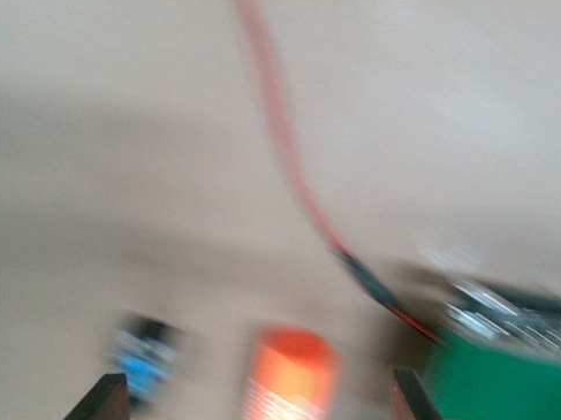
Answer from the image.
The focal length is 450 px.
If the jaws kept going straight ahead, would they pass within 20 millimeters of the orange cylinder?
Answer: no
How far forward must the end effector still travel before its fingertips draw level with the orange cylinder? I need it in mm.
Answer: 118
